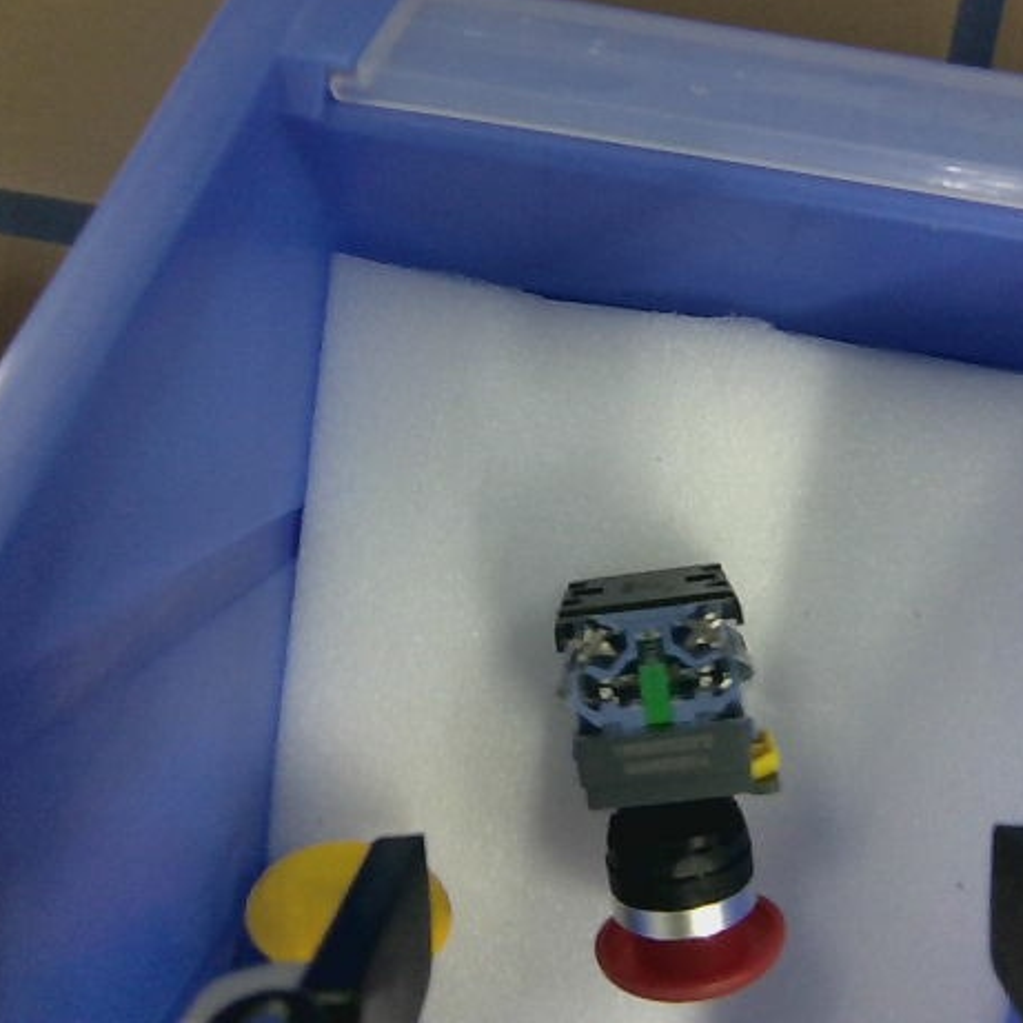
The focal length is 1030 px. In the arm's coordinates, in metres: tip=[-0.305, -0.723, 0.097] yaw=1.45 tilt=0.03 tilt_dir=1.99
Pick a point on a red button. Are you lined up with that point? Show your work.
Red button: at (666, 811)
Where the gripper would land: (691, 800)
Offset right in the picture ≈ -0.005 m
Offset up in the picture ≈ -0.004 m
Picture right, in the arm's axes = (cos(yaw), sin(yaw)) = (cos(1.45), sin(1.45)) = (0.121, 0.993)
Picture up, in the arm's axes = (-sin(yaw), cos(yaw)) = (-0.993, 0.121)
Move = offset right × picture right + offset up × picture up = -0.005 × (0.121, 0.993) + (-0.004) × (-0.993, 0.121) = (0.003, -0.005) m
Target = tip + move = (-0.305, -0.723) + (0.003, -0.005) = (-0.302, -0.728) m
Distance to move = √(0.003² + (-0.005)²) = 0.006 m
Lined up (within 0.02 m)? 0.006 < 0.02, so yes
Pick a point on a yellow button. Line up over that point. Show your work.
Yellow button: at (309, 897)
Where the gripper would land: (691, 800)
Offset right in the picture ≈ -0.072 m
Offset up in the picture ≈ -0.019 m
Picture right, in the arm's axes = (cos(yaw), sin(yaw)) = (cos(1.45), sin(1.45)) = (0.121, 0.993)
Picture up, in the arm's axes = (-sin(yaw), cos(yaw)) = (-0.993, 0.121)
Move = offset right × picture right + offset up × picture up = -0.072 × (0.121, 0.993) + (-0.019) × (-0.993, 0.121) = (0.010, -0.074) m
Target = tip + move = (-0.305, -0.723) + (0.010, -0.074) = (-0.295, -0.797) m
Distance to move = √(0.010² + (-0.074)²) = 0.075 m
Lined up before the move (within 0.02 m)? 0.075 ≥ 0.02, so no
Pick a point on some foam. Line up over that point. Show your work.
Foam: at (846, 535)
Where the gripper would land: (691, 800)
Offset right in the picture ≈ 0.035 m
Offset up in the picture ≈ 0.044 m
Picture right, in the arm's axes = (cos(yaw), sin(yaw)) = (cos(1.45), sin(1.45)) = (0.121, 0.993)
Picture up, in the arm's axes = (-sin(yaw), cos(yaw)) = (-0.993, 0.121)
Move = offset right × picture right + offset up × picture up = 0.035 × (0.121, 0.993) + 0.044 × (-0.993, 0.121) = (-0.039, 0.040) m
Target = tip + move = (-0.305, -0.723) + (-0.039, 0.040) = (-0.344, -0.683) m
Distance to move = √((-0.039)² + 0.040²) = 0.056 m
Lined up before the move (within 0.02 m)? 0.056 ≥ 0.02, so no
